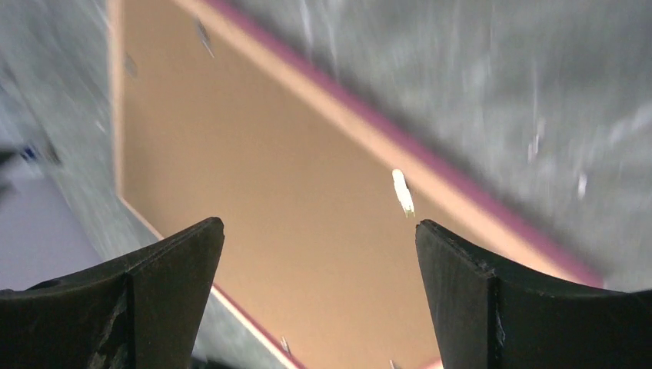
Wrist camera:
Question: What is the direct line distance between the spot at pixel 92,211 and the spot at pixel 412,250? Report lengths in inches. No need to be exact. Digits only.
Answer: 25

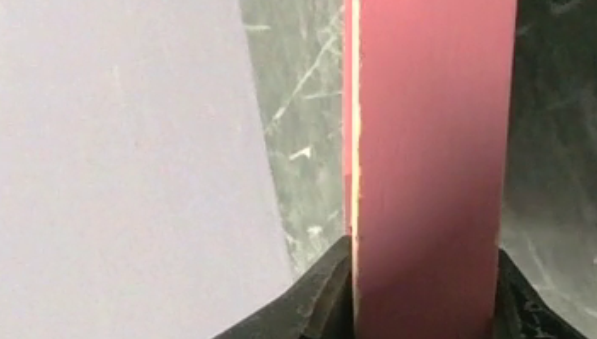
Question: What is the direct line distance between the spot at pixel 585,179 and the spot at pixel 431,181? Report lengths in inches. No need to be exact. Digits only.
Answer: 8

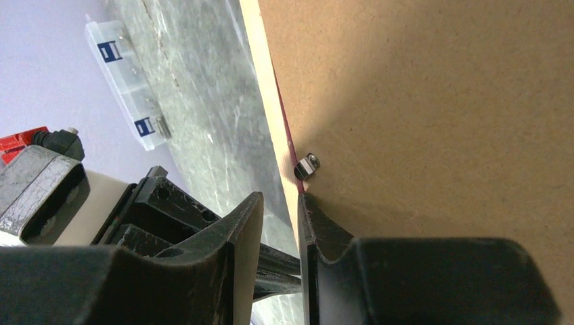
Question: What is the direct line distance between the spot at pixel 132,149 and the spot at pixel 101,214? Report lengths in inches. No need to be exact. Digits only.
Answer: 18

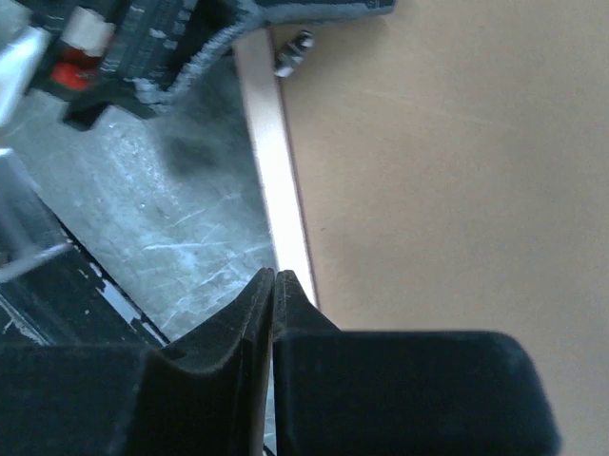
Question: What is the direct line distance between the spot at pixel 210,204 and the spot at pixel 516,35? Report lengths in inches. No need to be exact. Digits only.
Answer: 8

